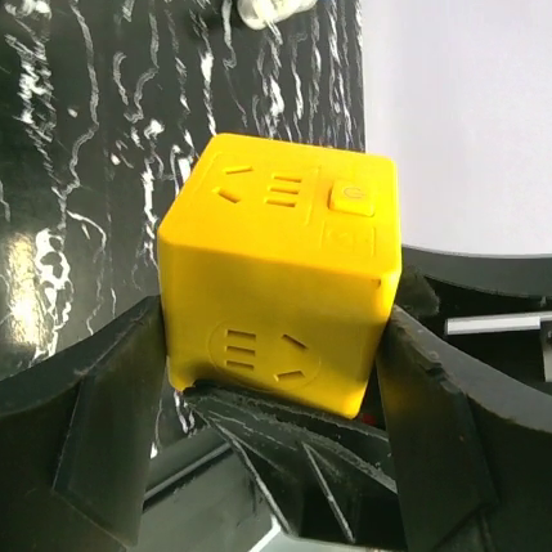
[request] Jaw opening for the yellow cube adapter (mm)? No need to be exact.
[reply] 57 millimeters
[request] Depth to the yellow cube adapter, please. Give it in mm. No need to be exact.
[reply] 120 millimeters
